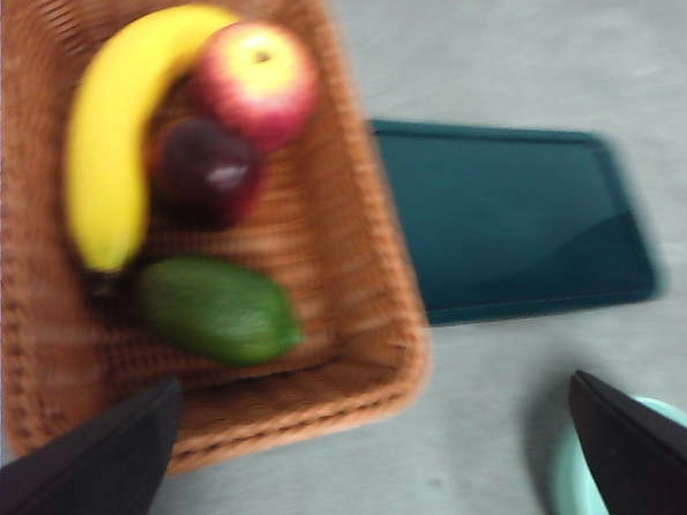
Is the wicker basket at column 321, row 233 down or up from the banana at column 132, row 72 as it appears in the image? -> Down.
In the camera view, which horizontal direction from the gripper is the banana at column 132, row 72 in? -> Left.
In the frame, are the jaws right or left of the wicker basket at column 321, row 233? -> Right.
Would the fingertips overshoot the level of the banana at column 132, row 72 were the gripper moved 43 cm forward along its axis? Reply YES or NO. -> YES.
